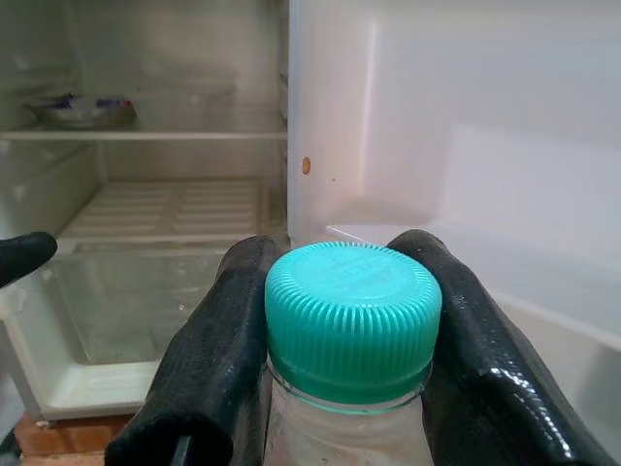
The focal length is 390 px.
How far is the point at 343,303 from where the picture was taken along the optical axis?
6.2 cm

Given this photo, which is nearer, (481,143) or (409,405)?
(409,405)

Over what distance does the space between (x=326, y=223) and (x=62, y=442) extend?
0.62 metres

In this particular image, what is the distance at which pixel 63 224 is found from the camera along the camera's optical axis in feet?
2.05

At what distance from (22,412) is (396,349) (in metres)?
0.73

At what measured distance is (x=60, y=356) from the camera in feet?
2.03

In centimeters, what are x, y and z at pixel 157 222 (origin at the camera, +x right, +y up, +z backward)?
(-25.1, 1.0, -64.2)

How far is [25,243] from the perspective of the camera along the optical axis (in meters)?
0.24

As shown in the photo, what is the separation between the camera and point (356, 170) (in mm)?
354

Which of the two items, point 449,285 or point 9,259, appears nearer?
point 449,285

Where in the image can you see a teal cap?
(351, 316)

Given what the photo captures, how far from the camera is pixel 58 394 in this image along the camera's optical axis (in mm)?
623

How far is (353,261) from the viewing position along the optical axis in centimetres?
7.6

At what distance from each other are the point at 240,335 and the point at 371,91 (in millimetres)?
303

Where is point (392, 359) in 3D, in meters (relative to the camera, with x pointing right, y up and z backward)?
(0.013, -0.020, -0.061)

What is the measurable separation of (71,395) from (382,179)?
0.62 m

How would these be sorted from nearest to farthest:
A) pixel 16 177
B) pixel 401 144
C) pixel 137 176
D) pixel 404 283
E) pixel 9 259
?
1. pixel 404 283
2. pixel 9 259
3. pixel 401 144
4. pixel 16 177
5. pixel 137 176

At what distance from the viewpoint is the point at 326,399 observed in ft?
0.21
